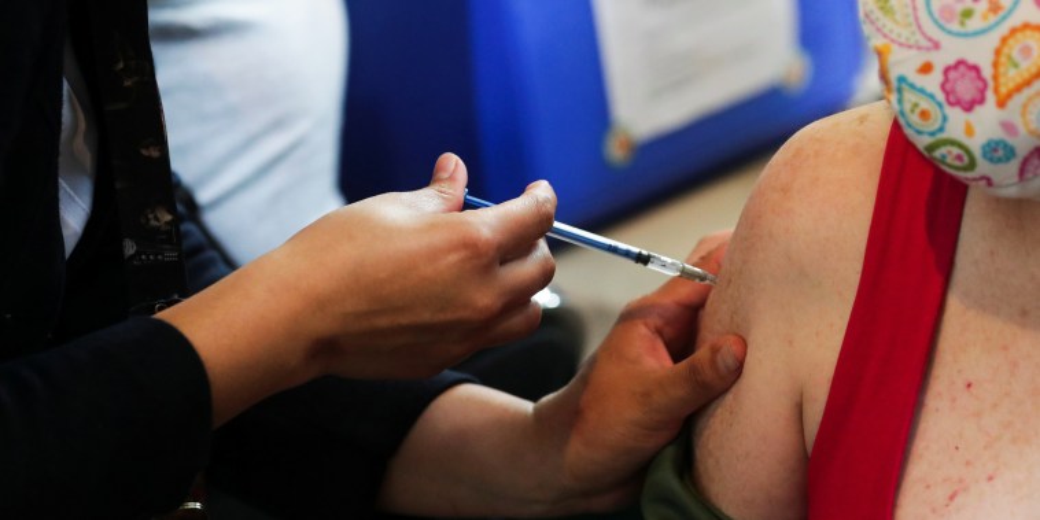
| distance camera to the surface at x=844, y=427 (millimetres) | 684 |
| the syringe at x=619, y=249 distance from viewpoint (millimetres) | 814 |
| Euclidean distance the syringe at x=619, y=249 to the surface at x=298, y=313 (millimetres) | 159 |
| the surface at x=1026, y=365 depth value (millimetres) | 662 |
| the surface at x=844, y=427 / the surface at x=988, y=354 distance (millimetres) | 60 |
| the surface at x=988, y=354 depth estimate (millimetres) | 668 |
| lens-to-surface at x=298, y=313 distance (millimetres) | 734 |
